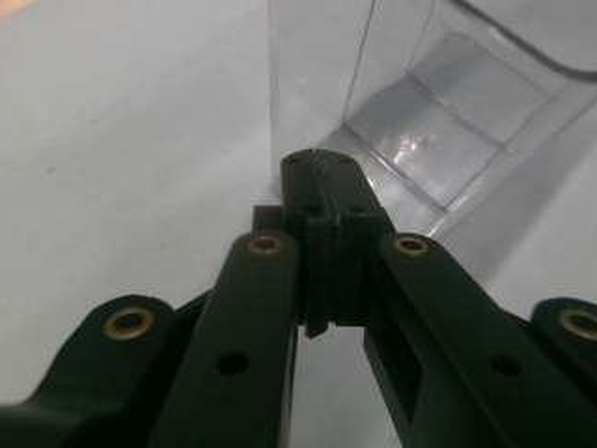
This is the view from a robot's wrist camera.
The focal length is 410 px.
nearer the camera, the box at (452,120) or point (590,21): The box at (452,120).
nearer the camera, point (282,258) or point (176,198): Point (282,258).
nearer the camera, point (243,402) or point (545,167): Point (243,402).
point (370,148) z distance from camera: 16.3 cm.
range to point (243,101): 16.9 cm.
